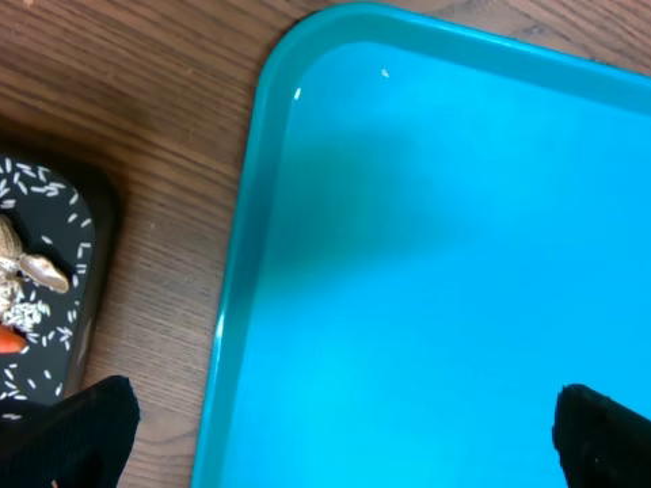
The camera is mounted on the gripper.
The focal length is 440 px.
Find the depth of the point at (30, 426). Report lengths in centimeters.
7 cm
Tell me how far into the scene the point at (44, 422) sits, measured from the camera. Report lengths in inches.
3 in
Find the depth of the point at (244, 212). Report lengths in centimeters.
21 cm
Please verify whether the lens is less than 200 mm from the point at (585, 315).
No
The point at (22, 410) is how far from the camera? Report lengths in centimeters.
27 cm
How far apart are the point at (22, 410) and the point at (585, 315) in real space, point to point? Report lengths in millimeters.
336 mm
